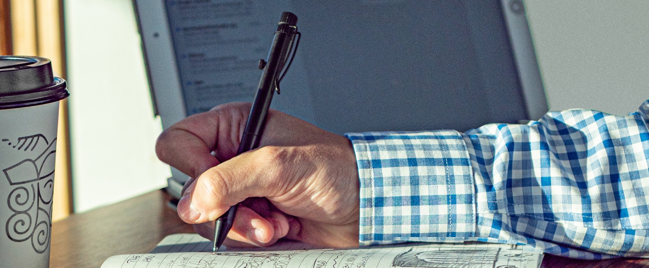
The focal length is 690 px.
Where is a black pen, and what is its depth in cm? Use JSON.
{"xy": [263, 104], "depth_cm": 32.3}
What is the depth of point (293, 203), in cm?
32.2
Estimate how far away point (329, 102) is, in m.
0.450
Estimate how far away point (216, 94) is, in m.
0.454
